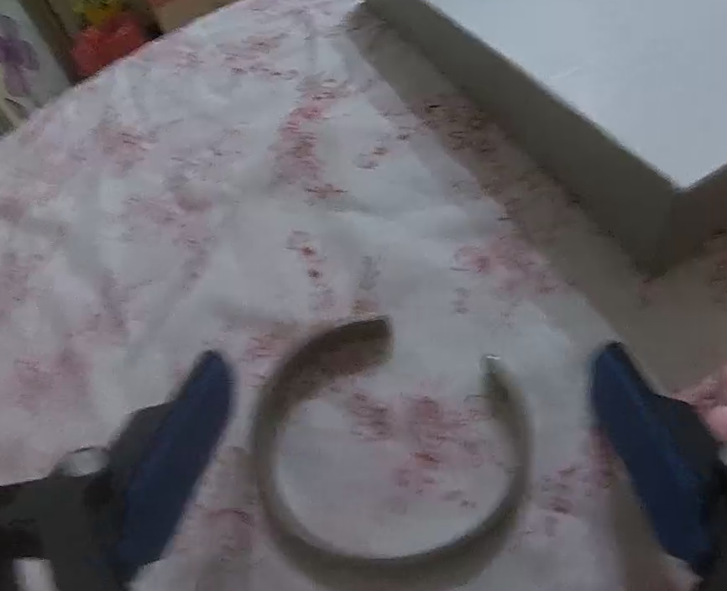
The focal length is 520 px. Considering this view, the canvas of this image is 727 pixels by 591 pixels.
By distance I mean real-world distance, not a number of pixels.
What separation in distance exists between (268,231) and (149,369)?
0.195 ft

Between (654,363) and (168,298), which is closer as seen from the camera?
(654,363)

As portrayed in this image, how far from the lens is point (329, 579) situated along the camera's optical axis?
0.11m

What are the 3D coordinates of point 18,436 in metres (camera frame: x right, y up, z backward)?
(-0.123, -0.054, -0.150)

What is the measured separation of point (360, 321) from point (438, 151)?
0.213 feet

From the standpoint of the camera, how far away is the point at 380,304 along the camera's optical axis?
0.465ft

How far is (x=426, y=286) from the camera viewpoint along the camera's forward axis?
141 millimetres

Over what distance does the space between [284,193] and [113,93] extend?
0.16m

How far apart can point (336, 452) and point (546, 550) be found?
55 millimetres

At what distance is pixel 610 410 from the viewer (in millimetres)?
97

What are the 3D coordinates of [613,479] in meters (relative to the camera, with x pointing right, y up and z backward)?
(0.055, -0.044, -0.103)

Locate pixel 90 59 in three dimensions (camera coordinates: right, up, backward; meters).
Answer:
(-0.958, 0.758, -1.448)

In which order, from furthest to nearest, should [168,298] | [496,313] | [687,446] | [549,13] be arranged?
[549,13]
[168,298]
[496,313]
[687,446]

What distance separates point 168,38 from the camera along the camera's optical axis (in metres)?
0.27

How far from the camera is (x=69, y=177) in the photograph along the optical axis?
21.9 cm

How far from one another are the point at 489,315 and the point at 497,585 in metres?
0.07

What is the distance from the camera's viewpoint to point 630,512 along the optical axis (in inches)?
3.84

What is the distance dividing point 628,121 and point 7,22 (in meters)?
1.81

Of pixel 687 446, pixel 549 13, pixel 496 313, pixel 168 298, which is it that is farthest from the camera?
pixel 549 13

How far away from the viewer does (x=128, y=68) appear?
262 mm

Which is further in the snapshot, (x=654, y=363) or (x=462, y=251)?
(x=462, y=251)

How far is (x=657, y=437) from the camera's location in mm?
77

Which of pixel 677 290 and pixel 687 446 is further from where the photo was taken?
pixel 677 290
